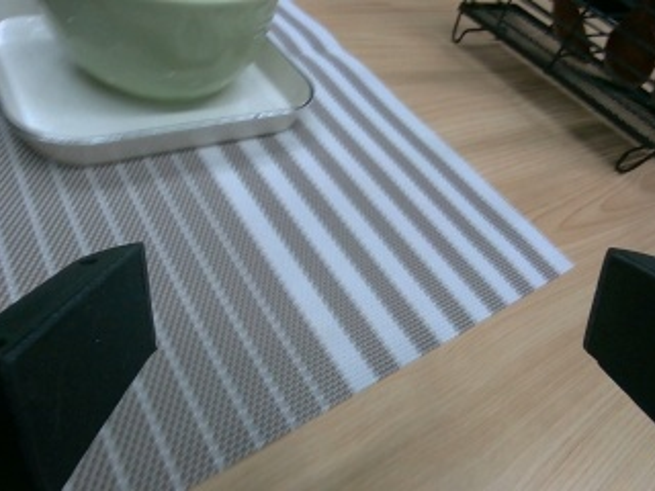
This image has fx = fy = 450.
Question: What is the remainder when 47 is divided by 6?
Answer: The remainder is 5.

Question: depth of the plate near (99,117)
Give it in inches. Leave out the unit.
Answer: 8.6

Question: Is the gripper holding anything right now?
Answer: No, there is nothing between its two black fingers.

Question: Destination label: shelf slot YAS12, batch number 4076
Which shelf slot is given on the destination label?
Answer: Shelf slot YAS12

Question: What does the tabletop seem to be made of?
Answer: Wood or a wood-look material

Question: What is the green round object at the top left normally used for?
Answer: It is normally used for holding food.

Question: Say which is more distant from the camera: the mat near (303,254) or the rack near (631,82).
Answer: rack

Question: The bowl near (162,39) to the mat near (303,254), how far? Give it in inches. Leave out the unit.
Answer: 4.3

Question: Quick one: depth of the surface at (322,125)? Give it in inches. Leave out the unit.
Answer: 10.4

